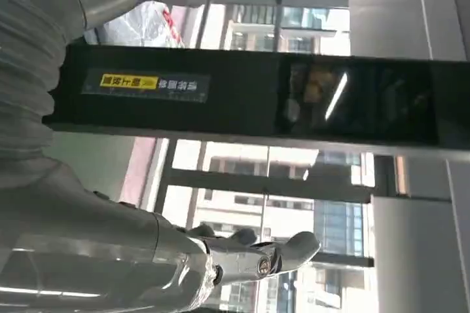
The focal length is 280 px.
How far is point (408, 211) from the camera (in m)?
2.513
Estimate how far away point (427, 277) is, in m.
2.311
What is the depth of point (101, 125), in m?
0.425
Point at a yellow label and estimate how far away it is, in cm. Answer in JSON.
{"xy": [127, 82], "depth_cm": 44.2}
